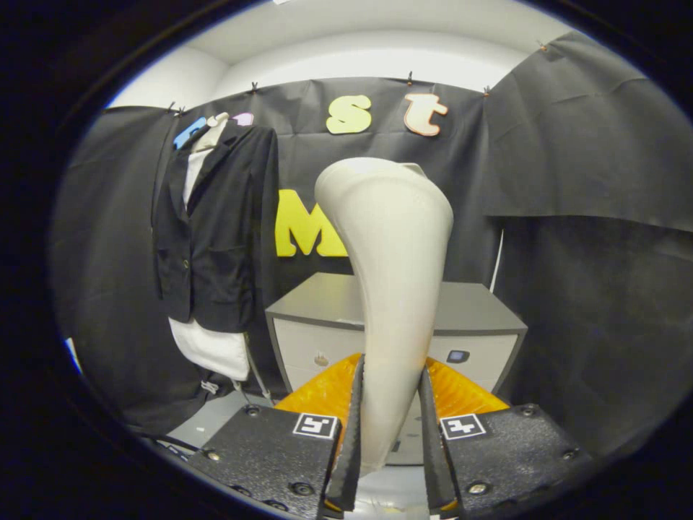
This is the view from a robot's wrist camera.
What's the depth of the grey cabinet at pixel (476, 310) in this frame (mm)? Leave out the unit.
454

Is the spot at pixel (315, 337) in front of the white shirt at pixel (211, 346), as seen from the camera? Return a boolean.
True

Let me know the depth of the spot at pixel (333, 113). Answer in mm. Leave out the unit.
844

Estimate the camera's range to the spot at pixel (550, 222). Answer in mm. Leave out the unit.
482

